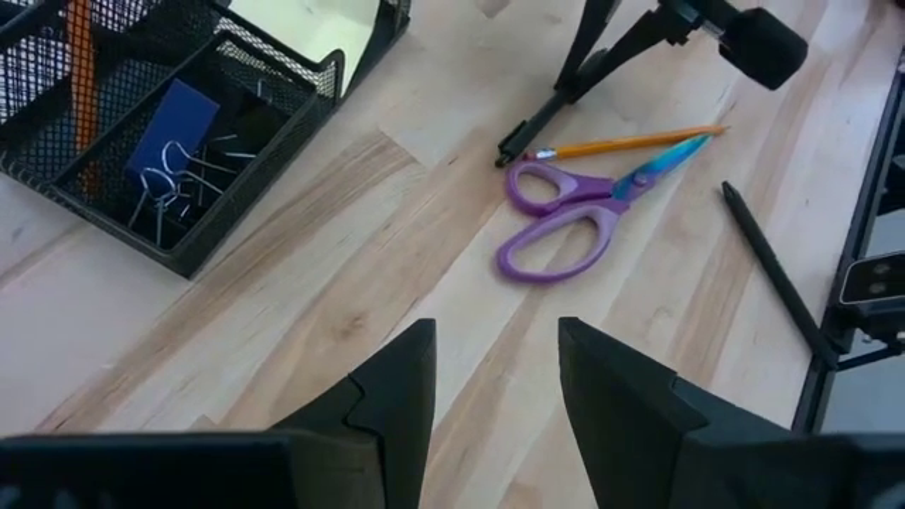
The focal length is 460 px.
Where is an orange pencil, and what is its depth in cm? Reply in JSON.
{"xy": [665, 139], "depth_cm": 32.9}
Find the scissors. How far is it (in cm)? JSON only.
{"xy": [596, 198], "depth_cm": 29.0}
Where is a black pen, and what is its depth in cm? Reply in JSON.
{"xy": [818, 344], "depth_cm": 30.5}
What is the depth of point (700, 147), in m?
0.34
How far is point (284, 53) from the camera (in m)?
0.21
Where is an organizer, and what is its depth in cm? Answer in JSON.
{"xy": [167, 41], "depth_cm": 21.2}
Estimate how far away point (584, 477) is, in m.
0.24
